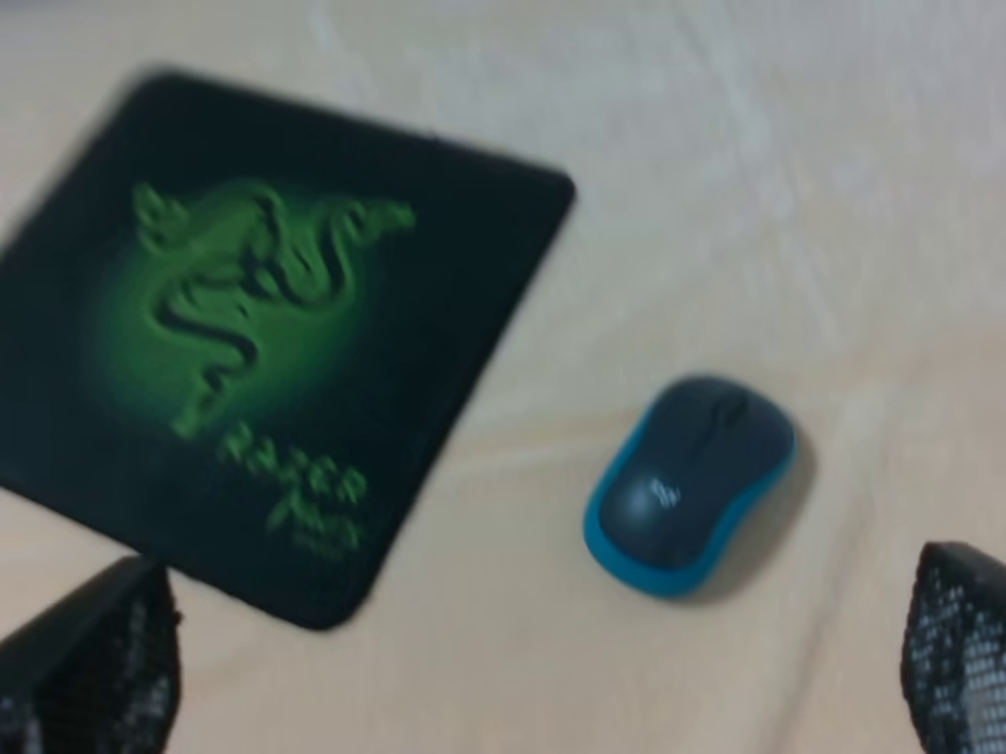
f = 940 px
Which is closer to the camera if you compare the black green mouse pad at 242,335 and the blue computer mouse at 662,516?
The blue computer mouse is the nearer one.
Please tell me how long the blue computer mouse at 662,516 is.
About 9.2 centimetres.
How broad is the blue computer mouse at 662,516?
Approximately 5.3 centimetres.
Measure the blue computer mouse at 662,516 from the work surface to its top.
It's 3.9 centimetres tall.
